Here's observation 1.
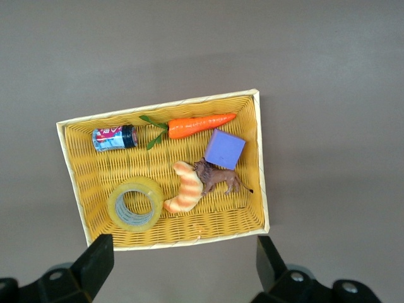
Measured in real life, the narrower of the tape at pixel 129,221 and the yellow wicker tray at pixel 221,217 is the tape.
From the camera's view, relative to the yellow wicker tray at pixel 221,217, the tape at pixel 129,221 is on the left.
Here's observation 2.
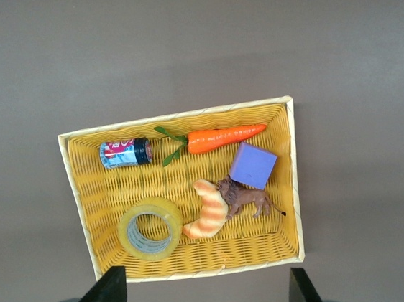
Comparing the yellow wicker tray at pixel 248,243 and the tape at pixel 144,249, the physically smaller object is the tape.
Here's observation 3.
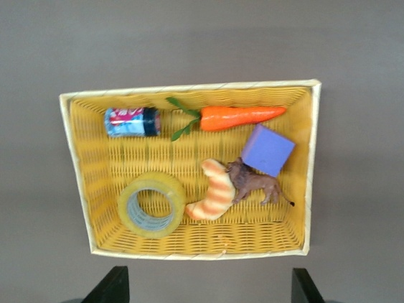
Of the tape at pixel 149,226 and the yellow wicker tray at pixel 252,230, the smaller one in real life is the tape.
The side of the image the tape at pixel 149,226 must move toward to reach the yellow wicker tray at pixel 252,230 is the right.
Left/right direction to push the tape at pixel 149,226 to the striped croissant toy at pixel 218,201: right.
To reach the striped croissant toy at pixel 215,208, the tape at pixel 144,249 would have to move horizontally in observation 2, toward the right.
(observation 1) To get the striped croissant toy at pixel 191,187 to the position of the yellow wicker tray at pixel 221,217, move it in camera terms 2.5 in to the right, 2.8 in down and 1.1 in forward.
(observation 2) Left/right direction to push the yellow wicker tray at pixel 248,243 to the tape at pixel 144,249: left.
